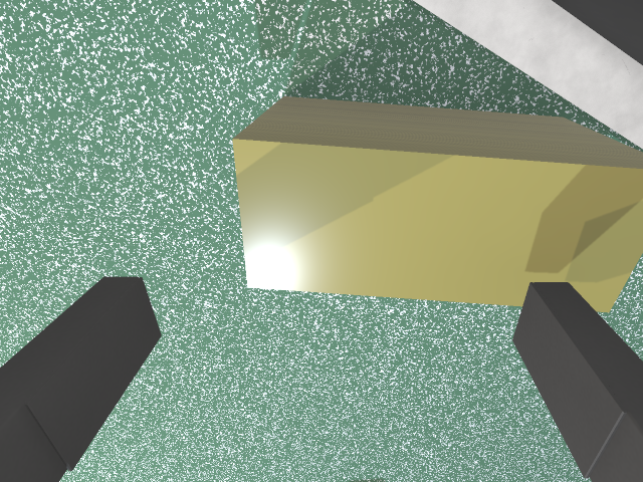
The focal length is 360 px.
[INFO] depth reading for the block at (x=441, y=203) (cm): 9.7
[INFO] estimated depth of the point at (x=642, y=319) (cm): 19.2
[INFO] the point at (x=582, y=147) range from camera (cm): 10.3
